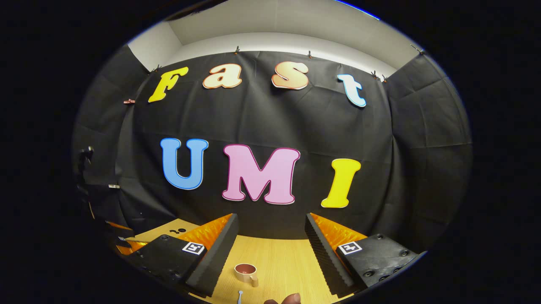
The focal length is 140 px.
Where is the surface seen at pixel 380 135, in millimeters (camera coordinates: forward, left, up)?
(633, -678, 143)

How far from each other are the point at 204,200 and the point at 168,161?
0.319 m

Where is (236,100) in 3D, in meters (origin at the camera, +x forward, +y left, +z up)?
(0.626, 0.182, 0.319)

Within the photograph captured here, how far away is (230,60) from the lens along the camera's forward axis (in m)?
0.650

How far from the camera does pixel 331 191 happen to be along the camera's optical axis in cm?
61.5

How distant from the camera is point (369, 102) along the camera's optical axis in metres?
0.660

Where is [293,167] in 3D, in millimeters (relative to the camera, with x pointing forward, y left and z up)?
(616, -104, -62)

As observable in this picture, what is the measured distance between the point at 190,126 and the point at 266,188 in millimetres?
533

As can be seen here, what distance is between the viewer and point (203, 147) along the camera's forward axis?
23.81 inches

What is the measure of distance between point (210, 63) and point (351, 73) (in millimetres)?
1002

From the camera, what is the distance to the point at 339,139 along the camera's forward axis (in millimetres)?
621

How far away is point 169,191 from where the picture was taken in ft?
2.070

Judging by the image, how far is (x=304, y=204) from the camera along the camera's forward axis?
0.624m

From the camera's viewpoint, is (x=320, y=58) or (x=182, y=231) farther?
(x=320, y=58)

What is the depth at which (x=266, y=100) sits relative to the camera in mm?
637

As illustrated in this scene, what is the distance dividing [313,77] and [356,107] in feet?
1.096

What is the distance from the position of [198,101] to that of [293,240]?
42.08 inches

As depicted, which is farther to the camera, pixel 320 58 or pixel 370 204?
pixel 320 58

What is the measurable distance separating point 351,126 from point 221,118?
2.244 feet

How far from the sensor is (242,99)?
628 millimetres
